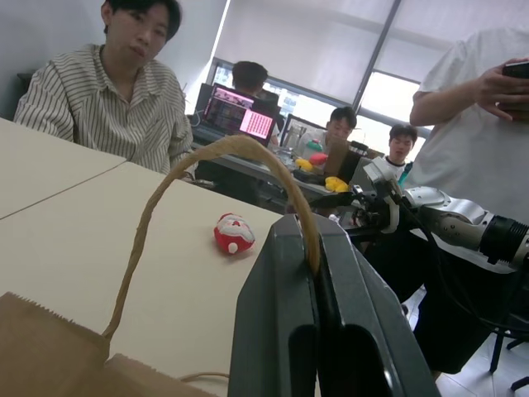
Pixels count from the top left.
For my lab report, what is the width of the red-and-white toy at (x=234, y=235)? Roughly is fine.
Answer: 5 centimeters
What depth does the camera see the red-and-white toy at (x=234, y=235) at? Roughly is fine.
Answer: 48 centimeters
